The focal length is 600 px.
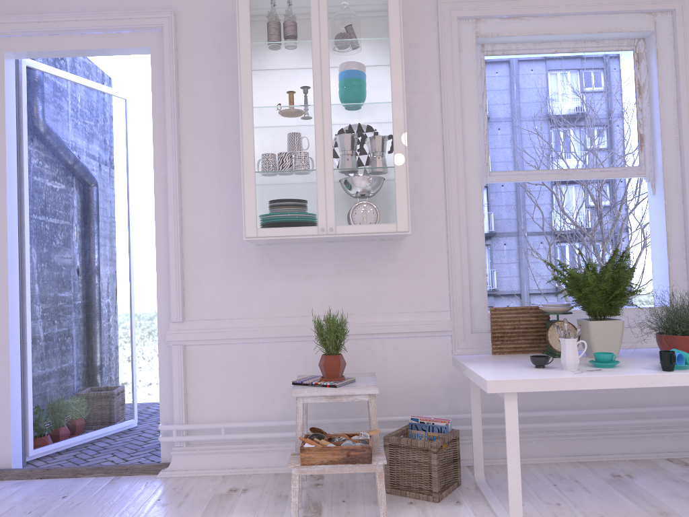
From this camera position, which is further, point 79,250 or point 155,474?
point 79,250

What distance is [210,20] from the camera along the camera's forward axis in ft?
11.0

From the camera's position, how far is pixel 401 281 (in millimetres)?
3307

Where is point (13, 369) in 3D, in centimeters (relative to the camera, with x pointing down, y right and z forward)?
(63, -187, 338)

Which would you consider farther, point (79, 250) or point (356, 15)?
point (79, 250)

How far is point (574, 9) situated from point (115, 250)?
10.9 ft

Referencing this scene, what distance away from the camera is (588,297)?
2725mm

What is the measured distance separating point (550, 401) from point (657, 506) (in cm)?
80

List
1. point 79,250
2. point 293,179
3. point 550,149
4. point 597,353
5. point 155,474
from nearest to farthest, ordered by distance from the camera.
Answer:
point 597,353
point 293,179
point 155,474
point 550,149
point 79,250

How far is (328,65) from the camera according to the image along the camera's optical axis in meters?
2.95

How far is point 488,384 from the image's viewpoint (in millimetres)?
2279

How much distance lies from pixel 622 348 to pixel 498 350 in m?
0.81

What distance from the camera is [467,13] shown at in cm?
336

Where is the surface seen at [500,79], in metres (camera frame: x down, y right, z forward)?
(-1.05, 0.92, 3.50)

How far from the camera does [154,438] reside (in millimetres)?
4025

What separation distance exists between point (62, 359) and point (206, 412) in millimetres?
1148

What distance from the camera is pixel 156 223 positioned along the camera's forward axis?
3.37m

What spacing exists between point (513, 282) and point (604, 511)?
14.0ft

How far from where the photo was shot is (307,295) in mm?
3303

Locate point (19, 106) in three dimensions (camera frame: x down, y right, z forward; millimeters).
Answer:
(-915, -1949, 3583)

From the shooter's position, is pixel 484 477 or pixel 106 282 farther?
pixel 106 282

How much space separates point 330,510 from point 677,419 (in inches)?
76.9

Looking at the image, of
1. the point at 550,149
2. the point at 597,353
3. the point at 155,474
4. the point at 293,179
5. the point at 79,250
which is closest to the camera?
the point at 597,353
